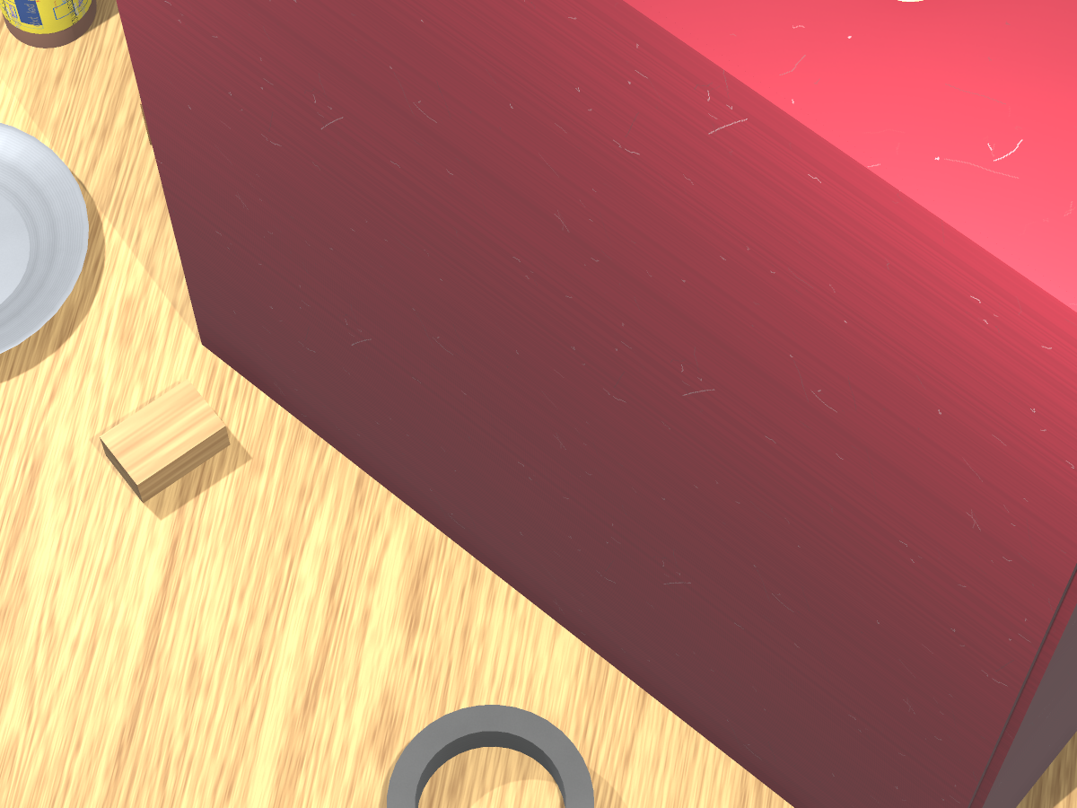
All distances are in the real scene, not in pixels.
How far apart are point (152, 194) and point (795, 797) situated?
0.506m

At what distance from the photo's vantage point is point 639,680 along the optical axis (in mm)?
1393

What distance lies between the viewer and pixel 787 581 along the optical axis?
45.40 inches

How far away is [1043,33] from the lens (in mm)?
876

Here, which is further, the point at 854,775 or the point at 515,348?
the point at 854,775

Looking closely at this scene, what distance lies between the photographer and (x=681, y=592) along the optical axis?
125.3 cm

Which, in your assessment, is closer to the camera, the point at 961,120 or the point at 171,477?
the point at 961,120

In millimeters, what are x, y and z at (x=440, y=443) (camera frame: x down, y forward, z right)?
(19, 1335, -49)

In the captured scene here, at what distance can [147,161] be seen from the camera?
1.544m

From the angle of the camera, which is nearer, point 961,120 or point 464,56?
point 961,120

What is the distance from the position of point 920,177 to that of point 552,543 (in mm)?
511

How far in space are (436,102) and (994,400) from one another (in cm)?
26.3

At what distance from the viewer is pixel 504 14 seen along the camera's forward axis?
37.31 inches

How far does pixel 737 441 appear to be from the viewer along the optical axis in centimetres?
108.1

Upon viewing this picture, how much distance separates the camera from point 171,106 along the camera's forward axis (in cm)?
124.7

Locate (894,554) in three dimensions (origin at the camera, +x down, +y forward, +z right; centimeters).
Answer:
(5.9, 105.6, 14.0)

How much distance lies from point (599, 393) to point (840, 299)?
230mm
